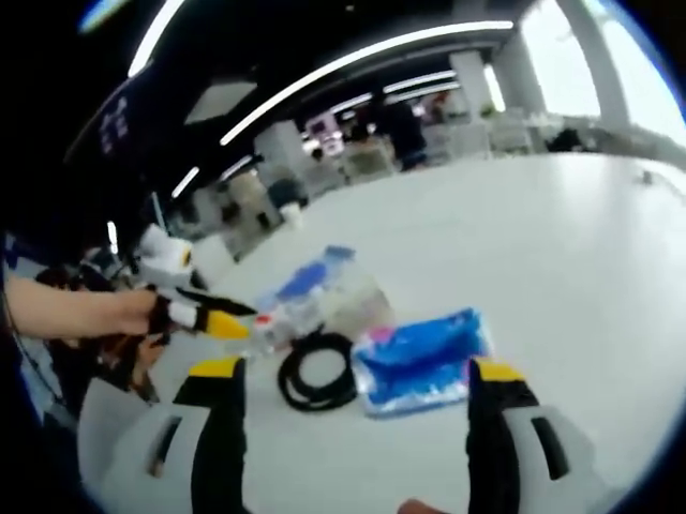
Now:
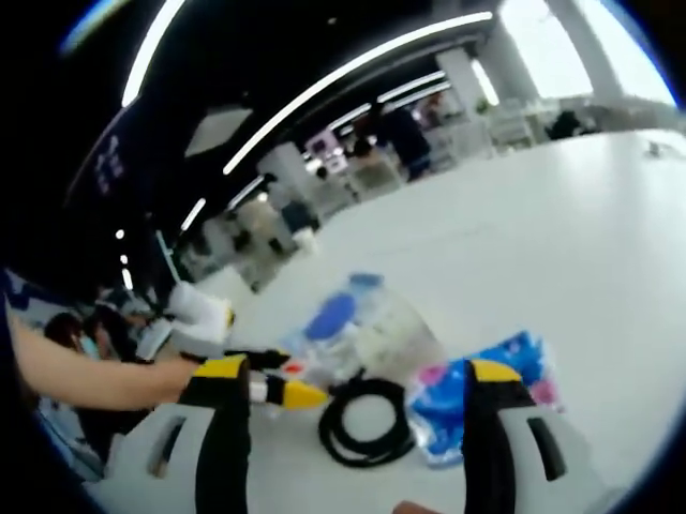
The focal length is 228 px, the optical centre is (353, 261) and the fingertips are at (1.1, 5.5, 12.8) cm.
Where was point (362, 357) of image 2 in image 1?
[323, 314]
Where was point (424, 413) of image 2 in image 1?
[369, 365]
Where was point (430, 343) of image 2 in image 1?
[382, 306]
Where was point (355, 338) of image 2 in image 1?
[320, 299]
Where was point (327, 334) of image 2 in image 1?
[296, 295]
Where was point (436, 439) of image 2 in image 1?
[377, 390]
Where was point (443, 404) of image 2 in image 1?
[387, 359]
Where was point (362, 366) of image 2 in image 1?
[322, 322]
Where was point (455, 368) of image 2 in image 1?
[402, 333]
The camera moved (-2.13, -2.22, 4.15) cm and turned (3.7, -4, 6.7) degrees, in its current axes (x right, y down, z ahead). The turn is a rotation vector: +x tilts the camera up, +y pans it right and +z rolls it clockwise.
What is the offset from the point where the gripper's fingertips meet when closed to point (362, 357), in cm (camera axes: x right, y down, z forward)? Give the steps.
In image 1: (323, 314)
Lens distortion: too large to triangulate
Depth by eye ~ 23.4 cm
Right of the camera ~ 1.0 cm
Down from the camera ~ 10.5 cm
From the fingertips = (right, down, depth) - fingertips = (1.0, 10.5, 23.4) - (1.1, 5.5, 12.8) = (-0.1, 5.0, 10.6) cm
Between the fingers? no
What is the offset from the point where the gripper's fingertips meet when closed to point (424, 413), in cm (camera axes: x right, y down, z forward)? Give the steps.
In image 1: (369, 365)
Lens distortion: too large to triangulate
Depth by eye ~ 15.8 cm
Right of the camera ~ 6.2 cm
Down from the camera ~ 13.3 cm
From the fingertips = (right, down, depth) - fingertips = (6.2, 13.3, 15.8) - (1.1, 5.5, 12.8) = (5.1, 7.8, 3.0) cm
Between the fingers? no
